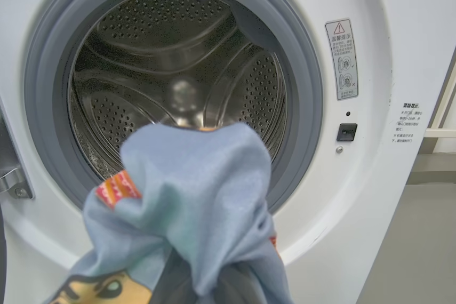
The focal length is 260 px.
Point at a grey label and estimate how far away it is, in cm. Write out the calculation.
Pixel: (342, 59)
Endpoints: (337, 20), (350, 98)
Span in pixels = √((350 - 337)² + (98 - 20)²) = 79 px
Physical span ≈ 8.1 cm
Depth = focal length × physical span / span in pixels = 260 × 8.1 / 79 = 26.7 cm
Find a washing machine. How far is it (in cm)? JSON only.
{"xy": [368, 213], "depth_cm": 35.2}
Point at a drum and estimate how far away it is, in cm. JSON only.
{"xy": [176, 80], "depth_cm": 55.4}
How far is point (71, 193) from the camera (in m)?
0.307
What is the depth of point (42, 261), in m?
0.331
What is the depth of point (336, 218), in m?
0.353
